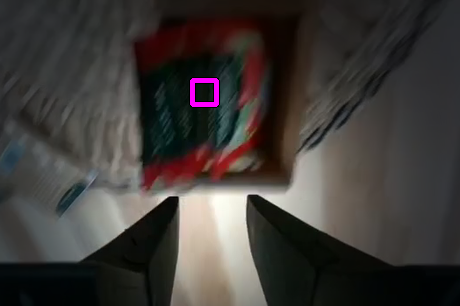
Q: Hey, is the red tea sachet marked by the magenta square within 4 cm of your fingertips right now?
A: No
